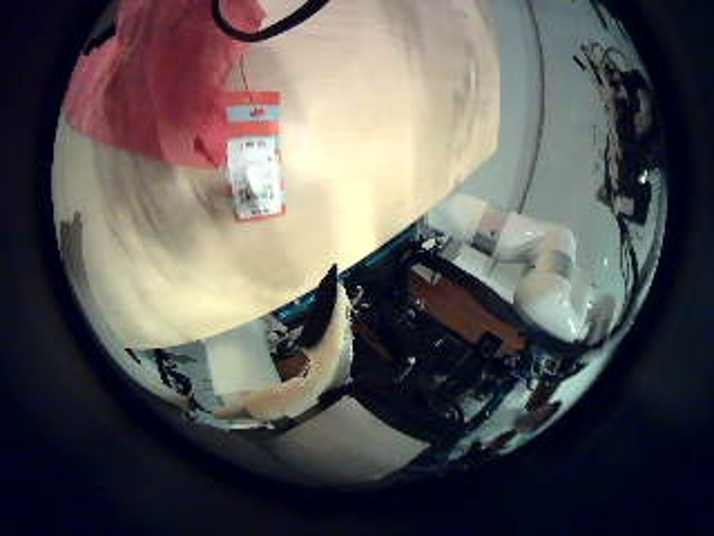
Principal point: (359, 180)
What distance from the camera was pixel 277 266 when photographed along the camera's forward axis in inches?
5.50

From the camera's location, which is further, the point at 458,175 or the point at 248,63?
the point at 458,175

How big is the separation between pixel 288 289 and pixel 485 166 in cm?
120.2

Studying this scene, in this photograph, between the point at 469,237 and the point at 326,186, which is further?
the point at 469,237

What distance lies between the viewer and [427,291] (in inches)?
50.54

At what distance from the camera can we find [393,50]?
143 millimetres

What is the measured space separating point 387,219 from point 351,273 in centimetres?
15.1

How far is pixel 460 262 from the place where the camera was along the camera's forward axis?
1.331 m

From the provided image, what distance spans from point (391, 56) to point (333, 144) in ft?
0.356

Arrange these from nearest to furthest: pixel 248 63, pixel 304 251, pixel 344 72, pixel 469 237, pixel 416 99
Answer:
pixel 248 63 < pixel 344 72 < pixel 304 251 < pixel 416 99 < pixel 469 237

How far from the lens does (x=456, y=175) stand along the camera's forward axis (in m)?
0.309

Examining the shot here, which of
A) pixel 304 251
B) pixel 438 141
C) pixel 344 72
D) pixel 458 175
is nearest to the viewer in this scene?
pixel 344 72

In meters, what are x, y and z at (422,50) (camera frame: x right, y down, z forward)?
(0.077, -0.159, 0.165)

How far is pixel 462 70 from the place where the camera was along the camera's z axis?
0.229 metres

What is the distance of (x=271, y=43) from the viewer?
0.281ft

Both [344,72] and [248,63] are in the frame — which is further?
[344,72]

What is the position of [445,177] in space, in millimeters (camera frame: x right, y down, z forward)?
(151, -6, 279)

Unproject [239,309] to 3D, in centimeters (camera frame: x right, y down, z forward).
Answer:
(-12.6, 13.5, 12.3)

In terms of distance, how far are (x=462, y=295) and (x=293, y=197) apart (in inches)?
64.77

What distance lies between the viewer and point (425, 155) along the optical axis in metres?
0.222

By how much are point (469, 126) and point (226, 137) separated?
377 mm

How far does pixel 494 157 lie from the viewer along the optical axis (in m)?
0.860

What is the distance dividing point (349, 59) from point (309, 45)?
0.117ft
